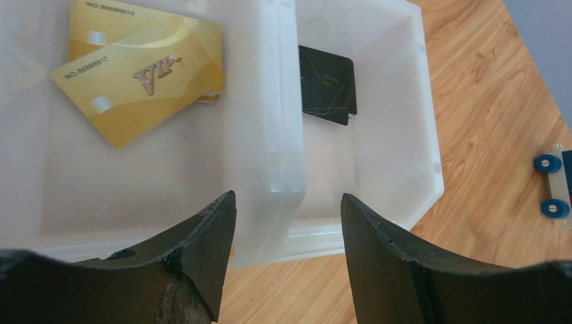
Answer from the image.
Prompt: How far should you strafe to line up with the gold credit card @ 129,84? A rough figure will do.
Response: 0.10 m left or so.

Prompt: Give me the side offset to the black VIP card @ 326,69, measured from the fingertips. A rough figure will do.
Response: For the black VIP card @ 326,69: 0.03 m right.

